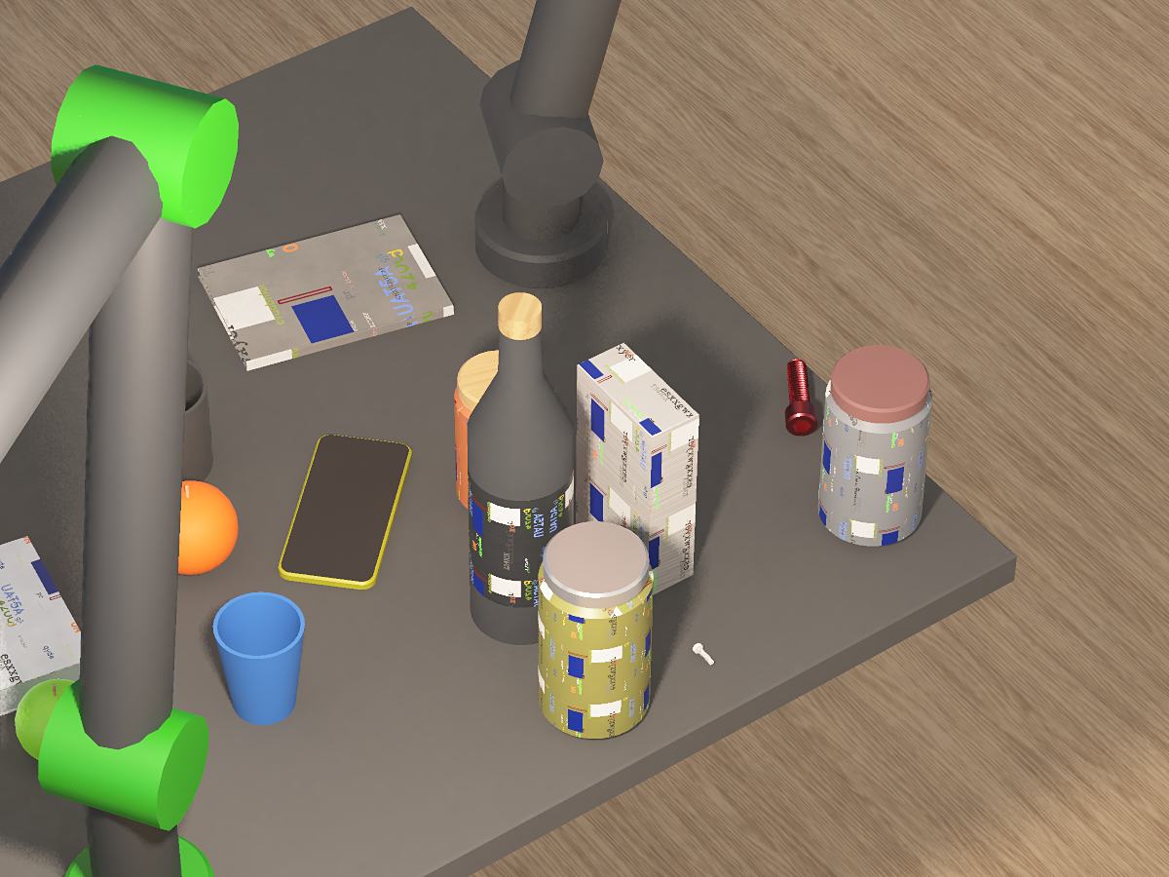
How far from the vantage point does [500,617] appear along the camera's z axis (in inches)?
115.26

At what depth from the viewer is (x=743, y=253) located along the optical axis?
462.3 cm

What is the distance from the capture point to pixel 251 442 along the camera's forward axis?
3095mm

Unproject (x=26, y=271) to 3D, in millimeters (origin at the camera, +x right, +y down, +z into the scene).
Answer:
(-319, -96, 2294)

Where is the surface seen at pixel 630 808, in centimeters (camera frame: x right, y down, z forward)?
(4.6, 37.1, 401.9)

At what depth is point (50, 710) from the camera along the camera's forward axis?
9.254 ft

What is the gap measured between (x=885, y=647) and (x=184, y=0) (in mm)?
2215

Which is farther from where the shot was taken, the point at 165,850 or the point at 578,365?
the point at 578,365

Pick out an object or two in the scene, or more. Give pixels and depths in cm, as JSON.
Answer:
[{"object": "book", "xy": [324, 291], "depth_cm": 320.6}, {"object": "bolt", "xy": [799, 400], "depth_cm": 310.5}]

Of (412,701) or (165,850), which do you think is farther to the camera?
(412,701)

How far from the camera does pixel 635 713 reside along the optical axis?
2871 millimetres

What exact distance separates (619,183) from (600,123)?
11.3cm

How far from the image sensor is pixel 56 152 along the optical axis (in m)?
2.378

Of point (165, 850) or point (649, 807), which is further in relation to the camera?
point (649, 807)

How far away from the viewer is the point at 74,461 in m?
3.078

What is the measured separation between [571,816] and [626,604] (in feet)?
0.565

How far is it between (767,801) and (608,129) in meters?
1.065

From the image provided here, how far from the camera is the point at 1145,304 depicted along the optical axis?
4.566 metres
